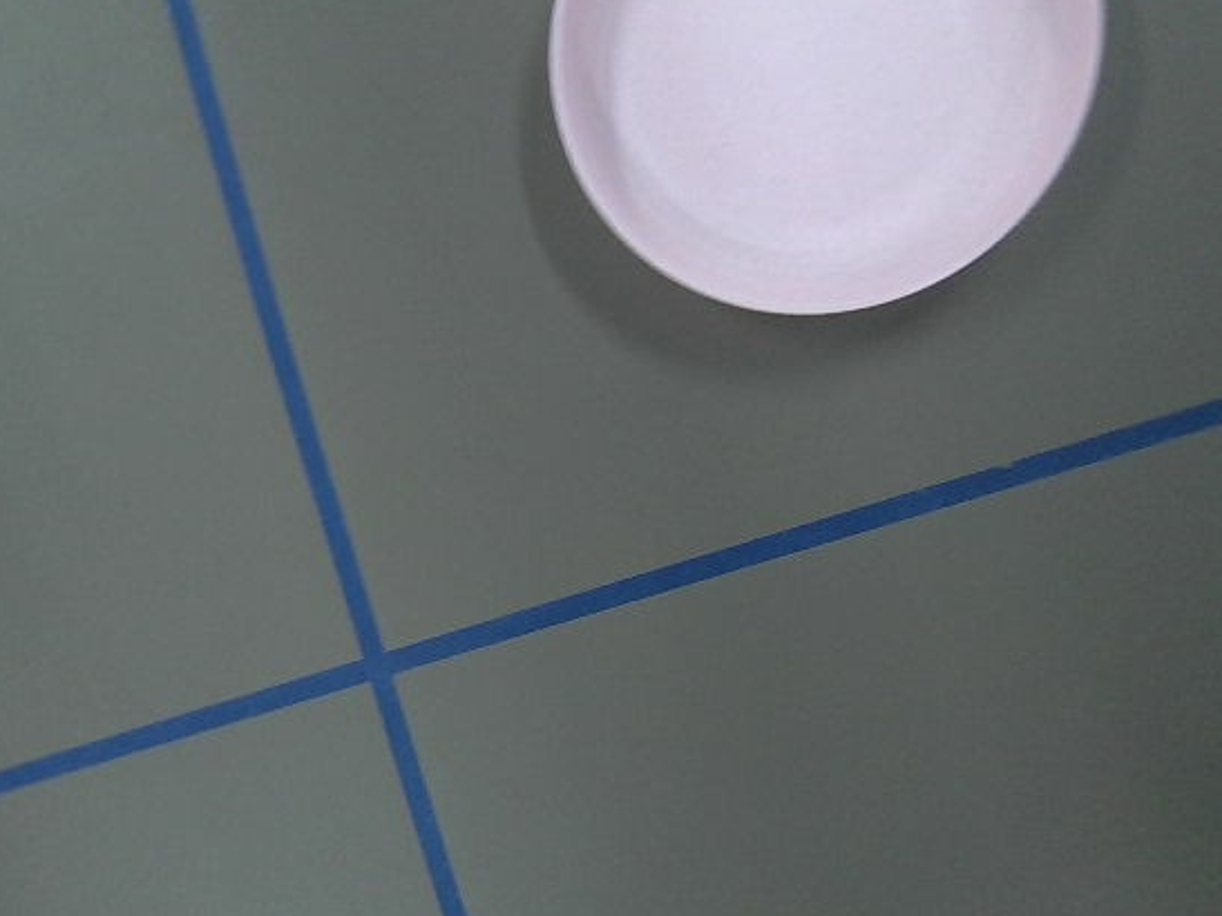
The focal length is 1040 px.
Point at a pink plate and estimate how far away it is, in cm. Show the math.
Pixel: (809, 126)
Endpoints: (559, 125), (1080, 125)
Apparent span = 1080 - 559 = 521 px
Physical span ≈ 19.8 cm
Depth = focal length · physical span / apparent span = 1040 · 19.8 / 521 = 39.5 cm
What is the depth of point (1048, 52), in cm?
40.1
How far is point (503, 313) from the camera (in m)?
0.44
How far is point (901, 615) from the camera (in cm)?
42.7
